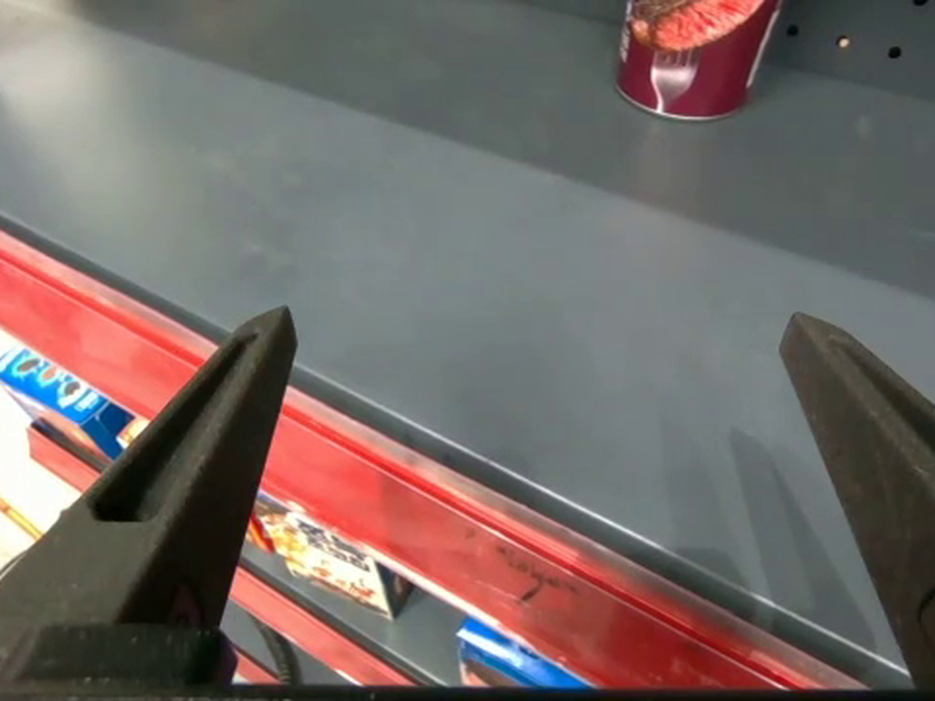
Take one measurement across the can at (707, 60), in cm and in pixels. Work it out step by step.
Real size ~ 7.2 cm
Opposite edges: (620, 60), (758, 60)
Size in the image = 758 - 620 = 138 px
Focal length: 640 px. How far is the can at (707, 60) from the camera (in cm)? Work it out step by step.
Depth = focal length * real size / size in the image = 640 * 7.2 / 138 = 33.4 cm
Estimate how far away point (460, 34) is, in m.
0.381
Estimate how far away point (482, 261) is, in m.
0.261
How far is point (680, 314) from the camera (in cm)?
23.9
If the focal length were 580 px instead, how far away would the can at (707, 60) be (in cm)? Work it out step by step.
Depth = focal length * real size / size in the image = 580 * 7.2 / 138 = 30.3 cm
